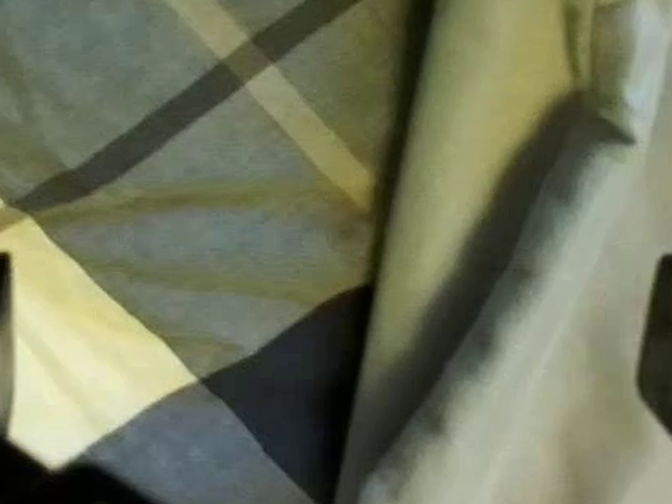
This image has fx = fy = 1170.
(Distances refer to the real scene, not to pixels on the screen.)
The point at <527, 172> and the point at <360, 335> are 0.069 m apart.
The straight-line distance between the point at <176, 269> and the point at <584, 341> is 0.113 m.
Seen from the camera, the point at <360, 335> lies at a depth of 0.340 m.
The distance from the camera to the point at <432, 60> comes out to 0.287 m.
